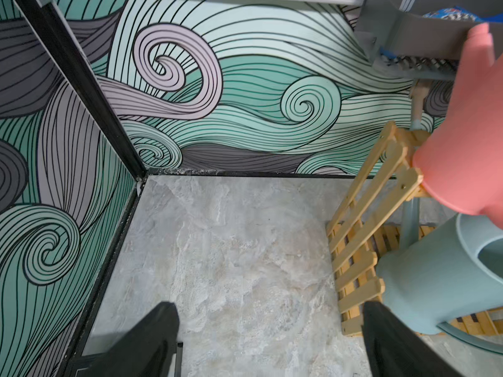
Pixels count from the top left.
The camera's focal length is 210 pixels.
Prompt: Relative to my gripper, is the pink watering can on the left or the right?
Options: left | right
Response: right

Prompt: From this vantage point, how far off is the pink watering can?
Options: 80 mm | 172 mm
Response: 172 mm

